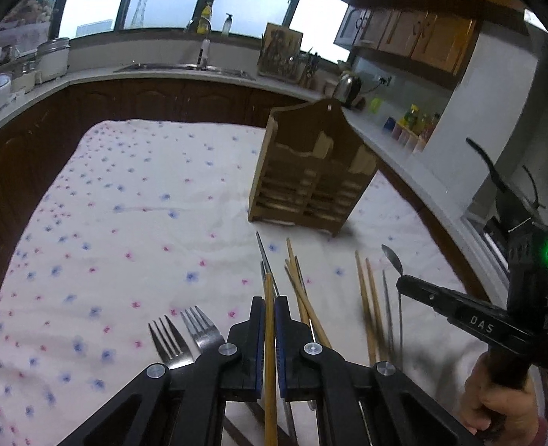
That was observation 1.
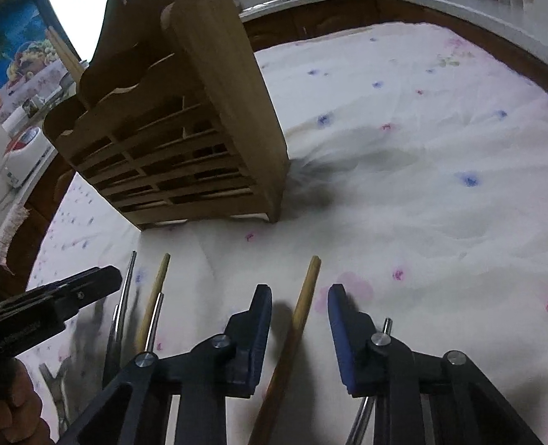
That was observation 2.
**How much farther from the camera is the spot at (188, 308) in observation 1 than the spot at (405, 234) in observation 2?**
13.1 cm

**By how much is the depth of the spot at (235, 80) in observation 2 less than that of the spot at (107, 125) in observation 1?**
36.7 cm

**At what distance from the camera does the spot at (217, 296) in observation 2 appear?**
~14.1 cm

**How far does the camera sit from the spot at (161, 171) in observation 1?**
~40.2 cm

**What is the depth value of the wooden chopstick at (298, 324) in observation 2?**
~11.6 cm

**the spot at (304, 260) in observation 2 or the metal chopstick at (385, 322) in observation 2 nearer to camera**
the metal chopstick at (385, 322) in observation 2

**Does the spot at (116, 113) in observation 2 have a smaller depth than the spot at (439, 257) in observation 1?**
yes

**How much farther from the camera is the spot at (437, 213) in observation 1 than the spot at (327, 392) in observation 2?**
52.7 cm

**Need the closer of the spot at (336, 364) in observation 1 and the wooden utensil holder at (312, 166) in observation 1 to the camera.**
the spot at (336, 364) in observation 1

